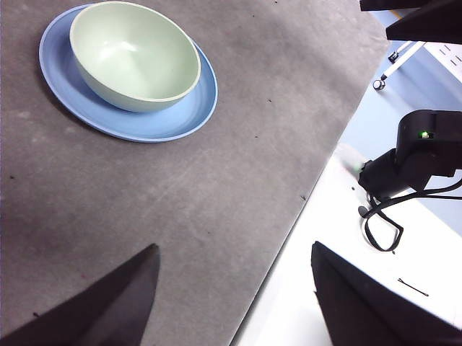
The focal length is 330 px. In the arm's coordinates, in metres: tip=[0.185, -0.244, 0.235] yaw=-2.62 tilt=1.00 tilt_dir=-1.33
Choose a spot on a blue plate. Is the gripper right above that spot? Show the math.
Blue plate: pixel (177, 122)
Going straight down, the gripper lands at: (143, 331)
Error right in the image ≈ 0.004 m
Error up in the image ≈ 0.231 m
Image right, in the arm's axes = (cos(yaw), sin(yaw)) = (cos(-2.62), sin(-2.62)) = (-0.867, -0.498)
Image up, in the arm's axes = (-sin(yaw), cos(yaw)) = (0.498, -0.867)
Move = error right × image right + error up × image up = 0.004 × (-0.867, -0.498) + 0.231 × (0.498, -0.867) = (0.112, -0.202) m
Target = tip + move = (0.185, -0.244) + (0.112, -0.202) = (0.297, -0.446) m
Distance to move = √(0.112² + (-0.202)²) = 0.231 m
Lined up (within 0.02 m)? 0.231 ≥ 0.02, so no
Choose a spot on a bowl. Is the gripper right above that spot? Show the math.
Bowl: pixel (137, 59)
Going straight down, the gripper lands at: (143, 331)
Error right in the image ≈ -0.058 m
Error up in the image ≈ 0.311 m
Image right, in the arm's axes = (cos(yaw), sin(yaw)) = (cos(-2.62), sin(-2.62)) = (-0.867, -0.498)
Image up, in the arm's axes = (-sin(yaw), cos(yaw)) = (0.498, -0.867)
Move = error right × image right + error up × image up = -0.058 × (-0.867, -0.498) + 0.311 × (0.498, -0.867) = (0.205, -0.241) m
Target = tip + move = (0.185, -0.244) + (0.205, -0.241) = (0.390, -0.485) m
Distance to move = √(0.205² + (-0.241)²) = 0.316 m
Lined up (within 0.02 m)? 0.316 ≥ 0.02, so no
